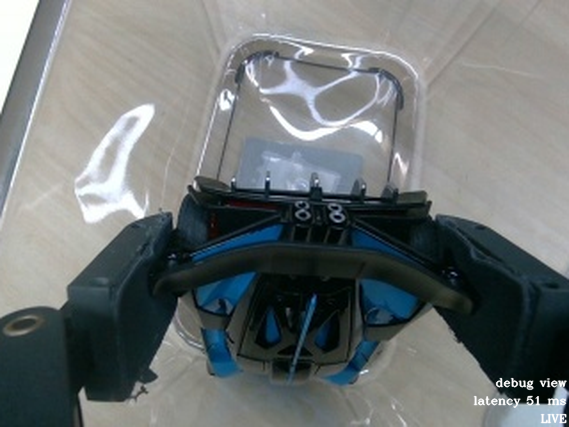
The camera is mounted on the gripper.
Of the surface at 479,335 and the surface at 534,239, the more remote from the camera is the surface at 534,239.
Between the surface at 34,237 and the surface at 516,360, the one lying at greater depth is the surface at 34,237.
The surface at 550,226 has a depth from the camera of 0.23 m.
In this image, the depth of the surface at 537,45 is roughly 0.25 m.
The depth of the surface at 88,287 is 0.06 m.
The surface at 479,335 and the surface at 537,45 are 0.25 m apart.
